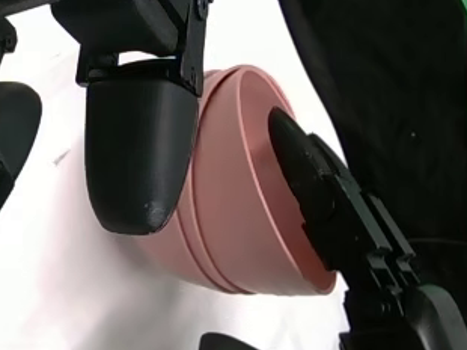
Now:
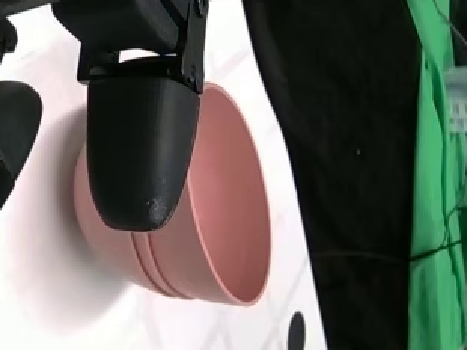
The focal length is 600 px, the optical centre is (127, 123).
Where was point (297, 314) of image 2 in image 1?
hidden
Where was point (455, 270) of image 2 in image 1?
out of view
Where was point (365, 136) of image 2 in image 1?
[418, 117]
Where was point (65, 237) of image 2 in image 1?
[113, 242]
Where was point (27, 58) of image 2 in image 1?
[56, 59]
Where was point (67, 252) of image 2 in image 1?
[116, 257]
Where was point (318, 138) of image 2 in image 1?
[368, 123]
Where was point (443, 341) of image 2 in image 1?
out of view
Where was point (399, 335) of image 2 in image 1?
out of view
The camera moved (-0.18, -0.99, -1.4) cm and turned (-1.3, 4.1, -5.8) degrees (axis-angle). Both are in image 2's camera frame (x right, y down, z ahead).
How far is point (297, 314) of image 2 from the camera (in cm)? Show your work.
Match in image 1: hidden, so can't triangulate
Depth ~ 66.6 cm
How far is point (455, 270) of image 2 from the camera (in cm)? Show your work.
Match in image 1: out of view, so can't triangulate
Depth ~ 111.2 cm
